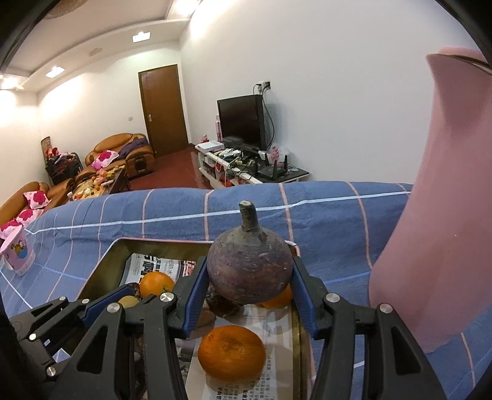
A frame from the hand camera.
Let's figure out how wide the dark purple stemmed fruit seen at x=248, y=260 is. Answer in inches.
Around 1.8 inches across.

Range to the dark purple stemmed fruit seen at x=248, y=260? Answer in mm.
Its depth is about 91 millimeters.

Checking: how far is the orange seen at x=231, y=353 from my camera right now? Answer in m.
The depth is 0.094 meters.

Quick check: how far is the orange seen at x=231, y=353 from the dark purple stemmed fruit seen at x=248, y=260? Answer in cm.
Somewhere around 6.6 centimeters.

